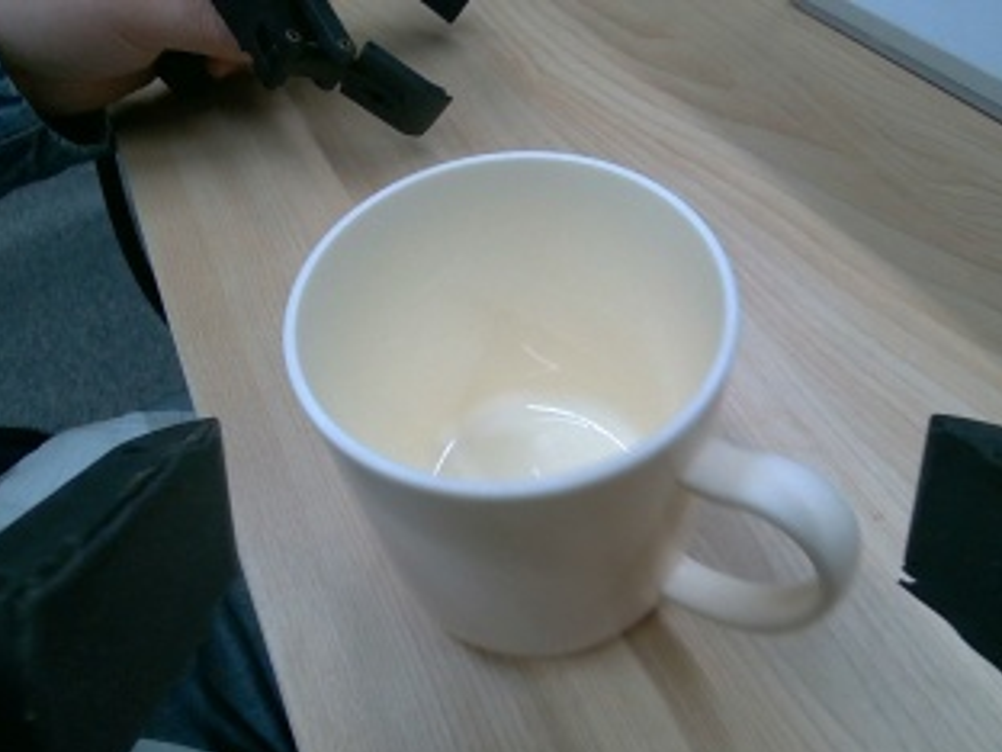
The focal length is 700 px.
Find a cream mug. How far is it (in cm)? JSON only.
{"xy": [515, 306], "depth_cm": 17.7}
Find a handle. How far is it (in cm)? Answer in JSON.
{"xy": [756, 483], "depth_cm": 11.2}
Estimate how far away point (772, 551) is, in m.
0.186
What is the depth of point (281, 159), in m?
0.310
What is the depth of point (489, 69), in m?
0.337
